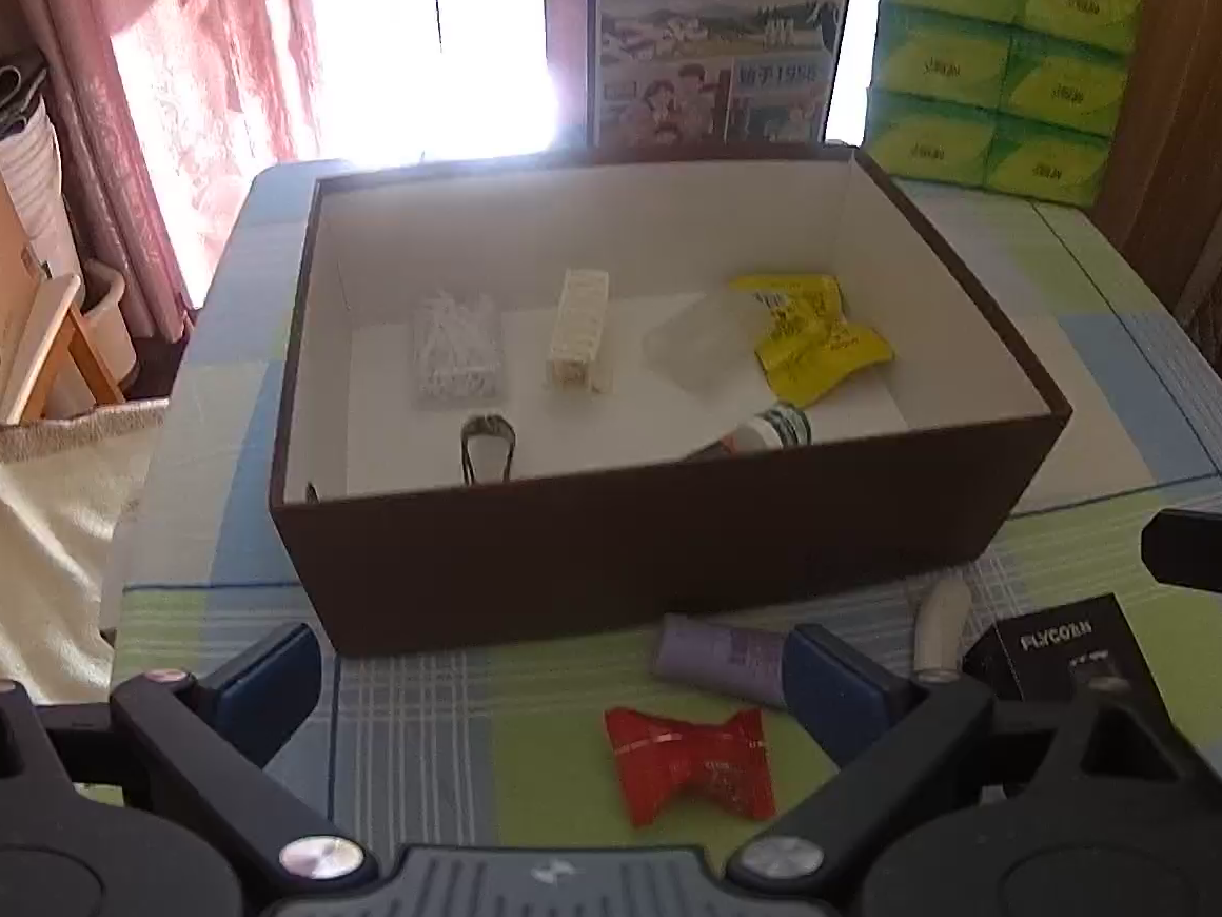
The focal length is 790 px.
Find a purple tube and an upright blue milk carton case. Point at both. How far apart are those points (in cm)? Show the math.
Purple tube: pixel (723, 657), depth: about 33.3 cm
Upright blue milk carton case: pixel (712, 1), depth: about 49.5 cm
Difference in the image plane: about 41.3 cm
Depth difference = 49.5 - 33.3 = 16.2 cm
Straight-line distance = sqrt(difference in the image plane^2 + depth difference^2) = sqrt(41.3^2 + 16.2^2) = 44.4 cm
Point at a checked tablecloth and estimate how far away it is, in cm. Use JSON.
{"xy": [421, 719], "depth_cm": 33.8}
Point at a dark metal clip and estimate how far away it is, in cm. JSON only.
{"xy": [487, 444], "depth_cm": 43.3}
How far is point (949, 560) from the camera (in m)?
0.377
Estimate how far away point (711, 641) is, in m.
0.336
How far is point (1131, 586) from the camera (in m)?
0.368
